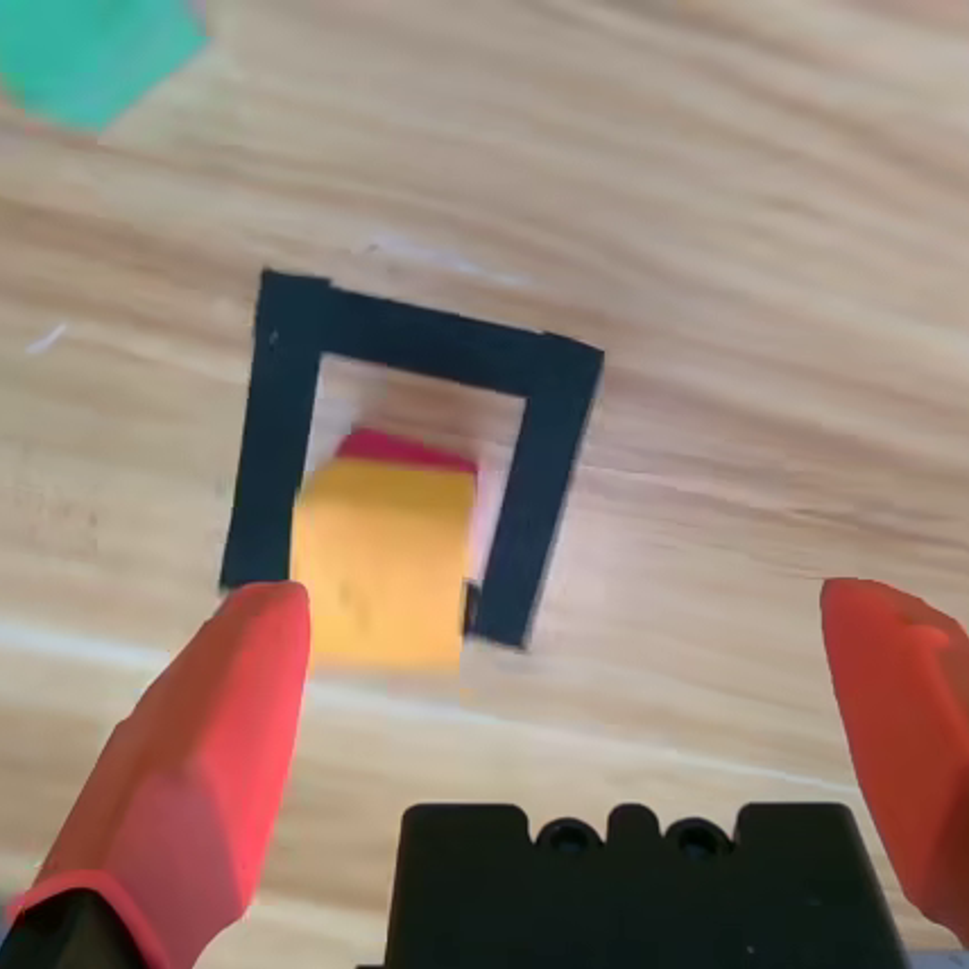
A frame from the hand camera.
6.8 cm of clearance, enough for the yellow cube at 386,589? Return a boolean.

true

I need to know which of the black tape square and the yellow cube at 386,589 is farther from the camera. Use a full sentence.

Comparing how far the black tape square and the yellow cube at 386,589 are from the camera, the farther is the black tape square.

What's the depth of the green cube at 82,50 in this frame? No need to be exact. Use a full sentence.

Relative to the camera, the green cube at 82,50 sits at a depth of 20 cm.

